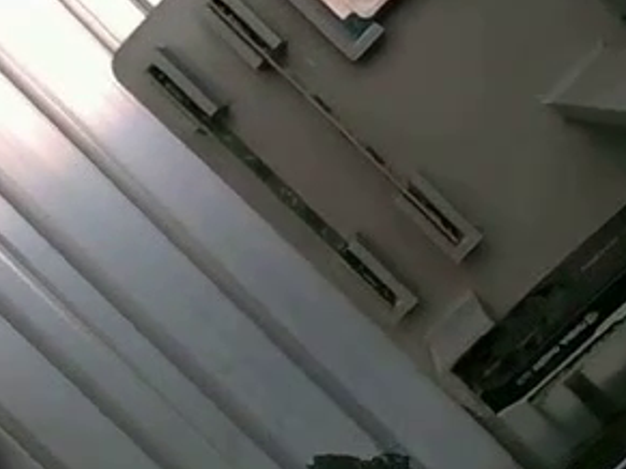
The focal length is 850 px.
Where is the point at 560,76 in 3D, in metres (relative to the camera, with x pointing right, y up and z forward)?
(0.100, 0.064, 0.343)

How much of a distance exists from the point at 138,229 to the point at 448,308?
137 mm

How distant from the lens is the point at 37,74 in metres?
0.359

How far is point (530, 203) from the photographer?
35.1cm

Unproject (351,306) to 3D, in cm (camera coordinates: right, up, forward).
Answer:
(1.7, -3.1, 37.0)

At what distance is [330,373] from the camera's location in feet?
1.231

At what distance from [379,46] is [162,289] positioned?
14.0cm

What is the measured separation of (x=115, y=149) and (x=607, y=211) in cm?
20.9

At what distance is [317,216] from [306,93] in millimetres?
53

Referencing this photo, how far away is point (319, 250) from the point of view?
35.9cm

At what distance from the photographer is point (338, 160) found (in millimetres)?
351

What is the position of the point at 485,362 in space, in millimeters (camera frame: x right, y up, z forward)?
(64, -48, 320)

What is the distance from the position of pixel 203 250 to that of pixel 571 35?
177 mm

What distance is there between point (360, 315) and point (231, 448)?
0.278 ft

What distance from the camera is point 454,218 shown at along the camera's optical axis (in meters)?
0.336

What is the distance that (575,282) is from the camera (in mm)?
308

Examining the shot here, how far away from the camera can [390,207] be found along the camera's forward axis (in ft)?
1.160

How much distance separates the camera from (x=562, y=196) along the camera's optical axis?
350 millimetres
